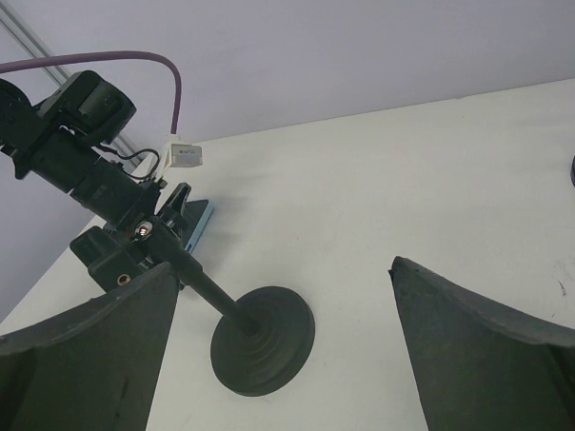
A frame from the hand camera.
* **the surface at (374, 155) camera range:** 49.5 cm.
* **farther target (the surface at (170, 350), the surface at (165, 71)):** The surface at (165, 71).
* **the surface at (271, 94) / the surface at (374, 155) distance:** 22.8 cm.
